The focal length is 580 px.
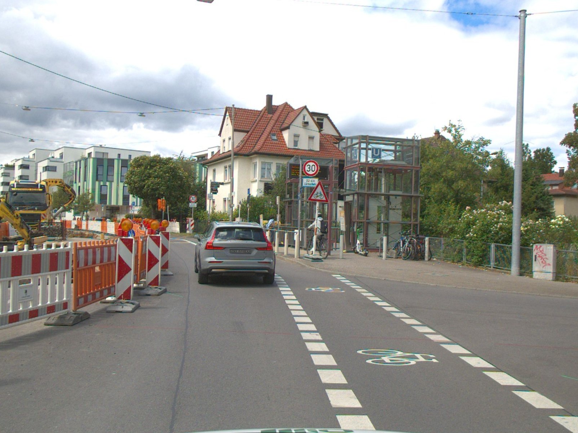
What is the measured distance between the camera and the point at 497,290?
591 inches

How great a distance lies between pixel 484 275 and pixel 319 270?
5.23 m

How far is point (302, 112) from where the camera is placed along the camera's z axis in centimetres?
5684

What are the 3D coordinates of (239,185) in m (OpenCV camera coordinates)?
(-4.72, -2.82, 55.47)

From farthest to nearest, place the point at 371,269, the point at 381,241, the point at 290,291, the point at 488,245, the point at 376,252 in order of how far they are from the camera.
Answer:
1. the point at 376,252
2. the point at 381,241
3. the point at 488,245
4. the point at 371,269
5. the point at 290,291

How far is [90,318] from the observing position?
863 cm

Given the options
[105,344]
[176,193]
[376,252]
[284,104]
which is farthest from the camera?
[284,104]

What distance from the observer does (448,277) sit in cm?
1738

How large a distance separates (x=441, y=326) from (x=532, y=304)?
4.38 m

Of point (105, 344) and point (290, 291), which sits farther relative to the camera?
point (290, 291)

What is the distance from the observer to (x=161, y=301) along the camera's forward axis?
10.7m

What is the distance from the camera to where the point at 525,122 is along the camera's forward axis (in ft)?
64.7

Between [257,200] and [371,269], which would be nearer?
[371,269]

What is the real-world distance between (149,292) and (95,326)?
12.4 feet

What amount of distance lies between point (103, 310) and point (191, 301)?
1.95 meters

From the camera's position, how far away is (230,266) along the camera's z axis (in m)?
13.0

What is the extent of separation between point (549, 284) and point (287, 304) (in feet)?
31.4

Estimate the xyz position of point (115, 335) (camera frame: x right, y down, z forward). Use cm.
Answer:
(-226, 148, 757)

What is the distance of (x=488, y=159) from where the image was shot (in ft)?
133

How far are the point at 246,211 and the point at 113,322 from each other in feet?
120

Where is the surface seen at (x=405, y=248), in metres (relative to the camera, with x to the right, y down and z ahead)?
(4.64, 1.21, 23.35)

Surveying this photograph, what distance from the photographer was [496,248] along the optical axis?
20.7 metres

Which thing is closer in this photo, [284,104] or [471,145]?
[471,145]
